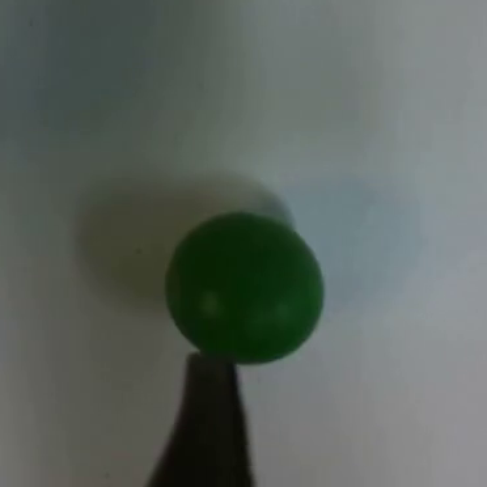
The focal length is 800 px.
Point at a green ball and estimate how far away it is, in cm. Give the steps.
Pixel: (244, 276)
Edge pixels: (166, 288), (322, 288)
Span in pixels = 322 - 166 = 156 px
Physical span ≈ 4.4 cm
Distance = focal length * physical span / span in pixels = 800 * 4.4 / 156 = 22.6 cm
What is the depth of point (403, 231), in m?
0.249
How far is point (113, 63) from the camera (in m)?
0.242
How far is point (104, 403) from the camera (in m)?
0.269
